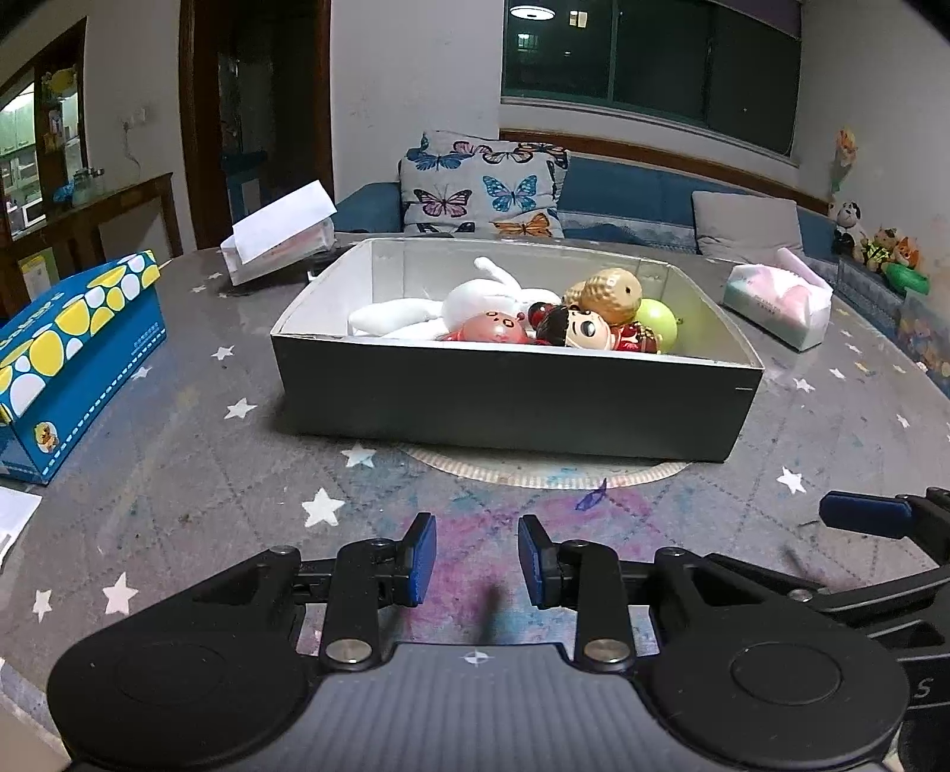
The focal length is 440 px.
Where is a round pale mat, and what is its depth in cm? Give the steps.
Location: (535, 472)
Opposite edges: (426, 465), (665, 479)
Size in pixels = √((665 − 426)² + (479 − 465)²) = 239 px
Actual size ≈ 14.2 cm
Distance from the camera = focal length × actual size / size in pixels = 440 × 14.2 / 239 = 26.1 cm
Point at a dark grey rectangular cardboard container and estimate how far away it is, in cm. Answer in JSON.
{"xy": [511, 404], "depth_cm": 23.5}
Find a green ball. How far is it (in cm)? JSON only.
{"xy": [659, 321], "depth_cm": 31.1}
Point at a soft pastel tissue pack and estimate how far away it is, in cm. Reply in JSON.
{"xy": [778, 303], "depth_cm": 39.3}
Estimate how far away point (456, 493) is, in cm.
23.4
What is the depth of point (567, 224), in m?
1.778
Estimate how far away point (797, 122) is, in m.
1.881
